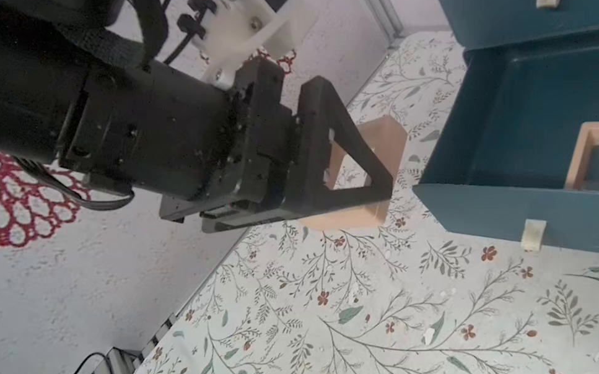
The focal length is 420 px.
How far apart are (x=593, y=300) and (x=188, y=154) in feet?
1.043

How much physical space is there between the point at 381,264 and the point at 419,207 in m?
0.081

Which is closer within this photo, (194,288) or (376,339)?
(376,339)

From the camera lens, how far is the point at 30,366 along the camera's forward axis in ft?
2.300

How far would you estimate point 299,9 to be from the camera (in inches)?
9.54

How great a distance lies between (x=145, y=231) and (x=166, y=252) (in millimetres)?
48

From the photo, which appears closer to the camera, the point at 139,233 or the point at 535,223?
the point at 535,223

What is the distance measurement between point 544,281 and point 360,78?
1.909ft

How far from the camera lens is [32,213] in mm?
664

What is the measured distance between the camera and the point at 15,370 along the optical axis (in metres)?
0.694

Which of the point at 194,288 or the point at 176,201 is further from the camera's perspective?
the point at 194,288

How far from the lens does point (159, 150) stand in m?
0.199

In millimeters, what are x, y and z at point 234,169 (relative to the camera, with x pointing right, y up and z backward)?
(-25, 6, -190)

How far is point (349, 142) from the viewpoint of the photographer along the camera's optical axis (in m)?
0.208

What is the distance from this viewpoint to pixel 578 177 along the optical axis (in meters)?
0.269

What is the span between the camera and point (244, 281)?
24.84 inches

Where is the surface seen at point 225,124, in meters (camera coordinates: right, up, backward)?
(-0.032, 0.026, -0.211)

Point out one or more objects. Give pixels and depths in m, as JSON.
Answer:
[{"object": "pulled-out drawer", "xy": [550, 217], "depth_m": 0.248}]
